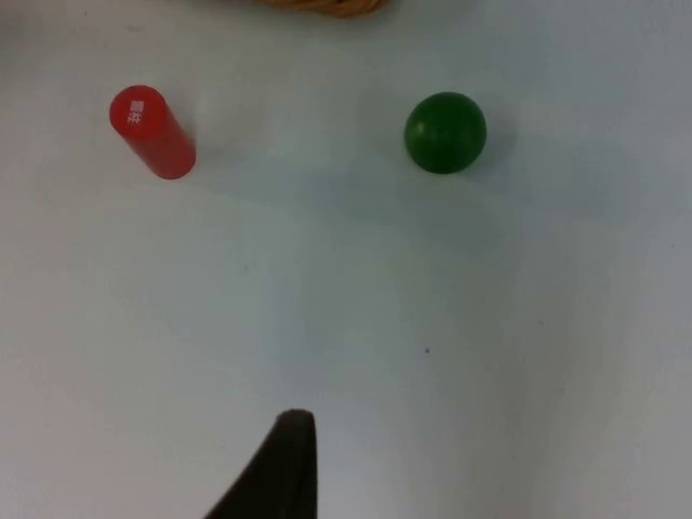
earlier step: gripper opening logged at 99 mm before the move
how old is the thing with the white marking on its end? Can't tell its age from a photo.
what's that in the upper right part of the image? It's a shiny green ball.
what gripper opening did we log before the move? The logged gripper opening was 99 mm.
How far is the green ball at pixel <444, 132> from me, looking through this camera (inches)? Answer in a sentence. The green ball at pixel <444, 132> sits about 13.8 inches away.
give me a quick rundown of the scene A red cylinder and a green ball sit apart on a pale, slightly speckled surface. Part of something brown and woven shows at the top edge, and a dark pointed shape, probably the gripper's finger, comes in from the bottom.
